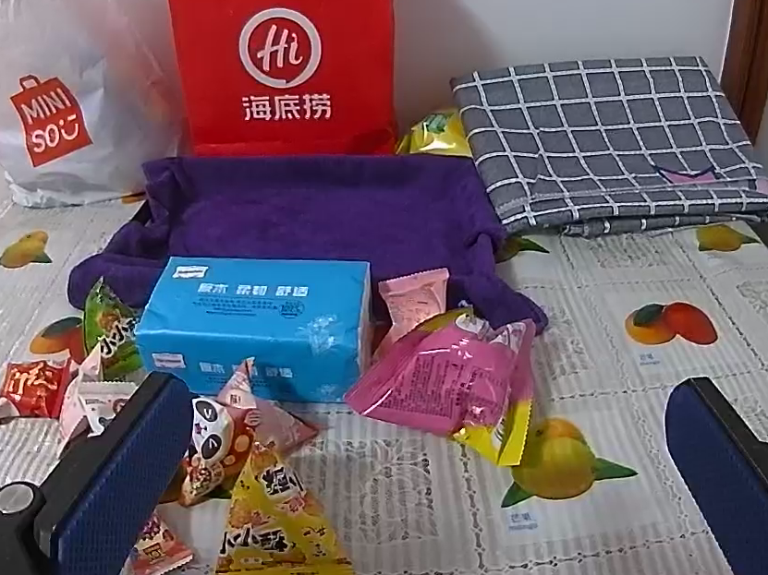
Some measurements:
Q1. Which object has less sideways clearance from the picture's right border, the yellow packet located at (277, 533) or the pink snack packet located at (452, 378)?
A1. The pink snack packet

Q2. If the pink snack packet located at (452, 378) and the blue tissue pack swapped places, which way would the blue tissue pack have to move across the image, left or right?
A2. Right

